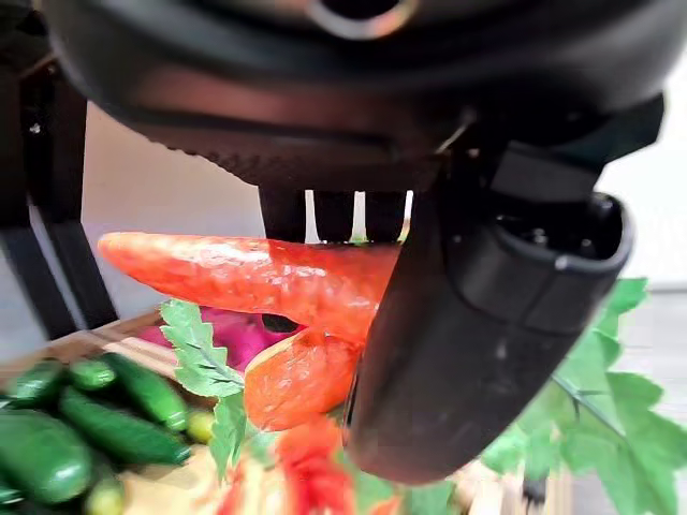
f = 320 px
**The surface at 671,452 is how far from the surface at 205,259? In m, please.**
~0.228 m

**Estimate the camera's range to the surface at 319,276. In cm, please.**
~9.8 cm

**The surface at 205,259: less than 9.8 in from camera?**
yep

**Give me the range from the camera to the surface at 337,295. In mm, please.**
~96 mm

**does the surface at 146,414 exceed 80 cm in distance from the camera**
nope

